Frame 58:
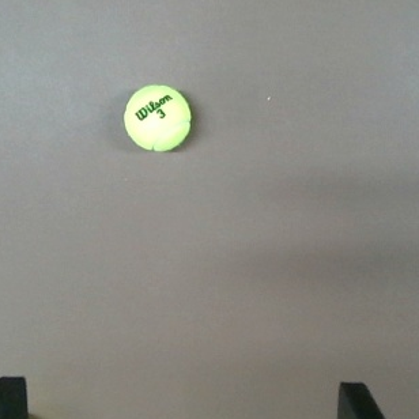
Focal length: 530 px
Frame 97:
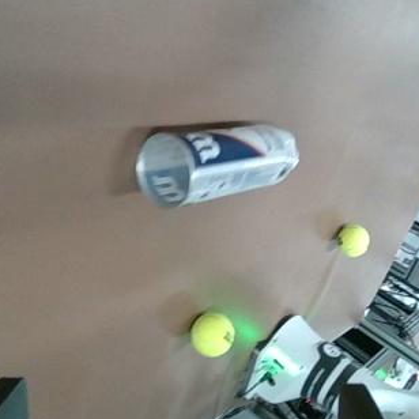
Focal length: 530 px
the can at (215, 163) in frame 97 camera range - 55 centimeters
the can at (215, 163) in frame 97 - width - 8 centimeters
